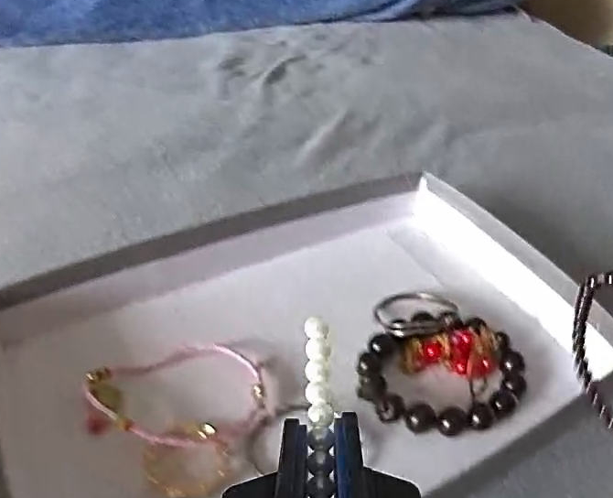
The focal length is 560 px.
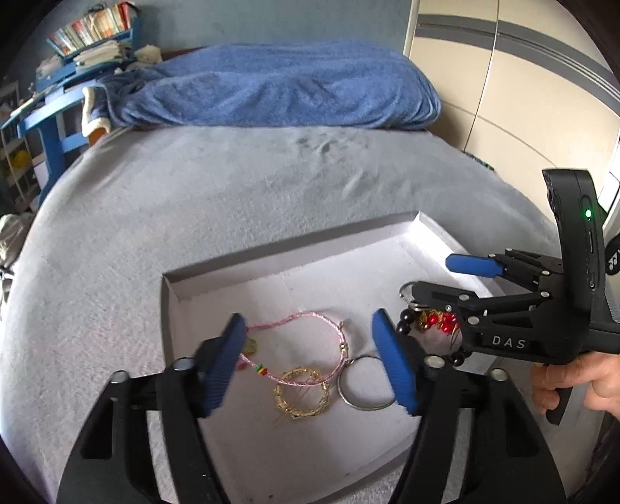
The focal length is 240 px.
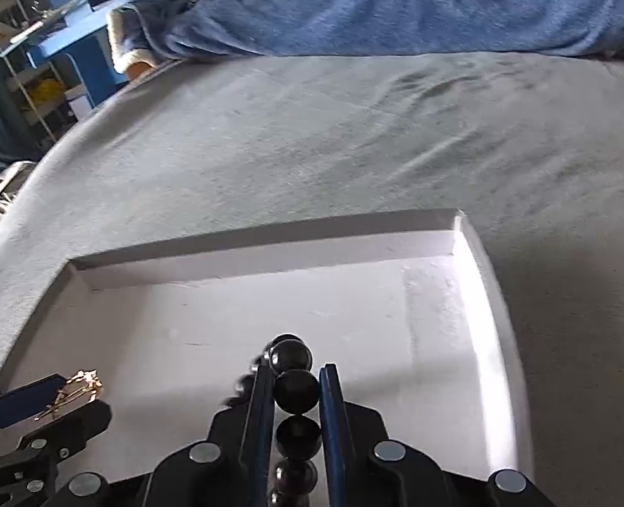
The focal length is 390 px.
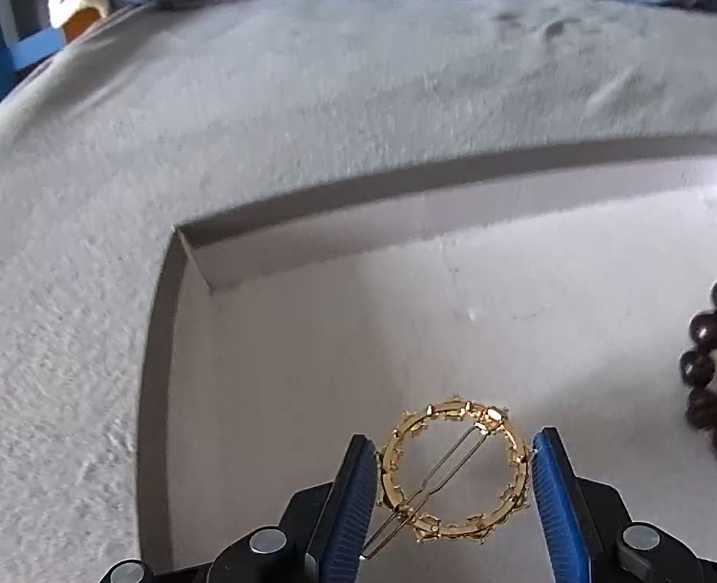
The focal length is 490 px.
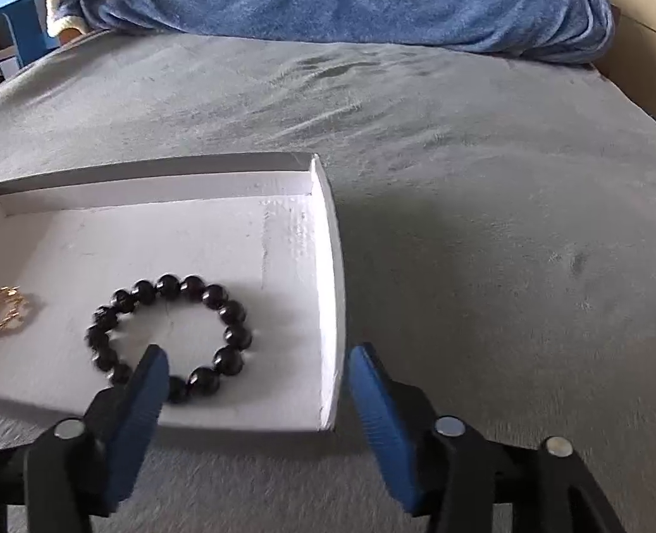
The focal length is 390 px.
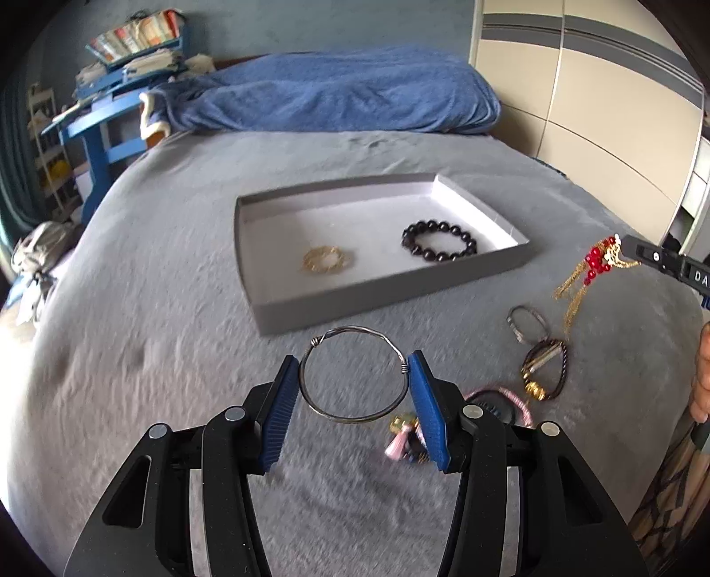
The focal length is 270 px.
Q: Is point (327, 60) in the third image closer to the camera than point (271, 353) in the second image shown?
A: no
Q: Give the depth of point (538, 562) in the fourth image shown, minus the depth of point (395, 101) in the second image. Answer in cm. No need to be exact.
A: -59 cm
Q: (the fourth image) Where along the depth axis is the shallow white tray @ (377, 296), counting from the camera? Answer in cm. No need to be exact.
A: roughly 19 cm
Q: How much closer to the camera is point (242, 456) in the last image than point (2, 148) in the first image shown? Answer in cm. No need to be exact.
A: 40 cm
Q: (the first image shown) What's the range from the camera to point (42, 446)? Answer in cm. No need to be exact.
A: roughly 23 cm
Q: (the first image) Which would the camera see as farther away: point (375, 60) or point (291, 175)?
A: point (375, 60)
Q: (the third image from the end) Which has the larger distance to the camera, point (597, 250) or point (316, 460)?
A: point (597, 250)
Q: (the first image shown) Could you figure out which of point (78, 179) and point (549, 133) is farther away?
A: point (549, 133)
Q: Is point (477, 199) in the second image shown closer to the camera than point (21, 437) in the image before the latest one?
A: no
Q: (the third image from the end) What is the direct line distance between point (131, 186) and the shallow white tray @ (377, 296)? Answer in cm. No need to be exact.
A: roughly 20 cm
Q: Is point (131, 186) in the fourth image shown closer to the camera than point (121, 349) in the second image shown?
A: no
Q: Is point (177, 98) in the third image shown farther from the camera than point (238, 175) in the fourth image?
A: yes
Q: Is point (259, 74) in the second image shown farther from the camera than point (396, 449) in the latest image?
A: yes
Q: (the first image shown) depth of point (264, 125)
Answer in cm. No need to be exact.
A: roughly 51 cm
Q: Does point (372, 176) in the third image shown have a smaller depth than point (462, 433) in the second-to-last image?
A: no
